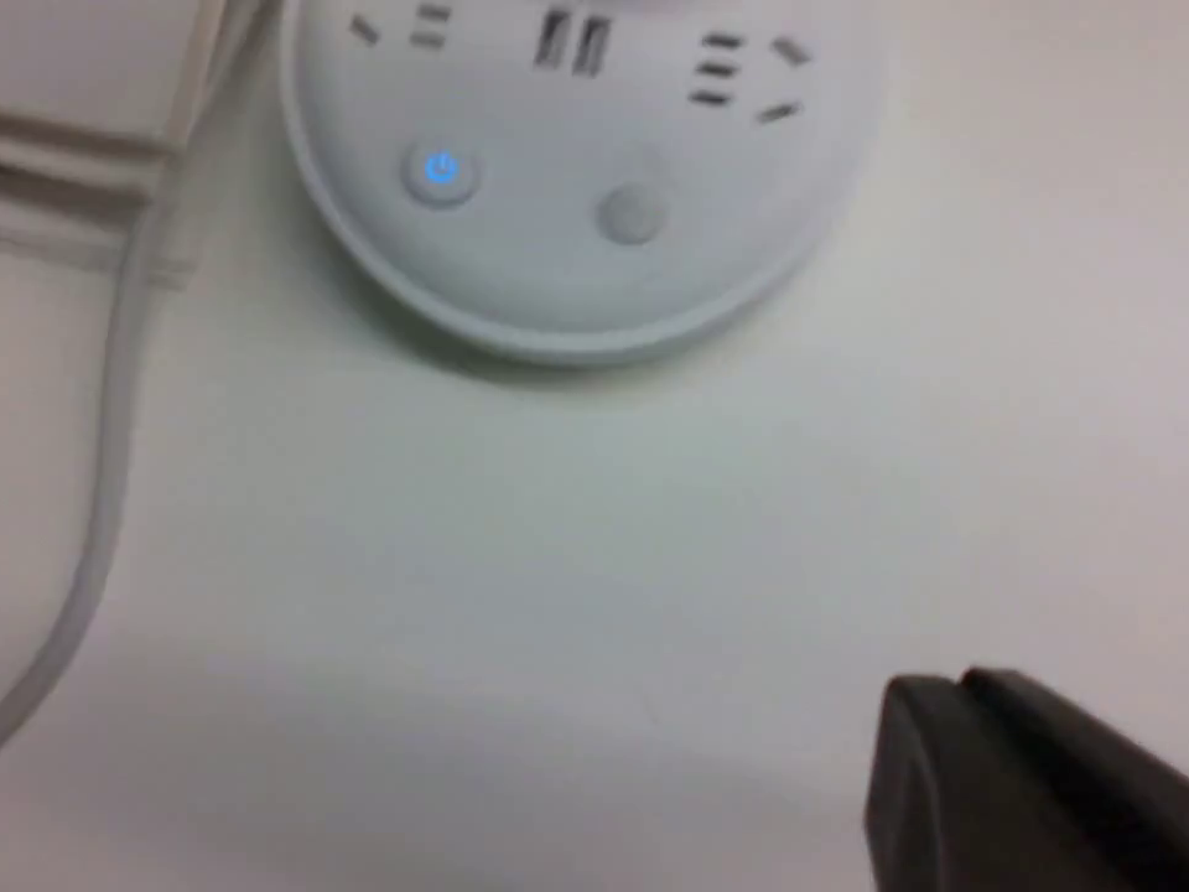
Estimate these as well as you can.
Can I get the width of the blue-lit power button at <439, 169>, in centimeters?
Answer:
1.6 centimeters
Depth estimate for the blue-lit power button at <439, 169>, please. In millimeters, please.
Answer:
244 millimeters
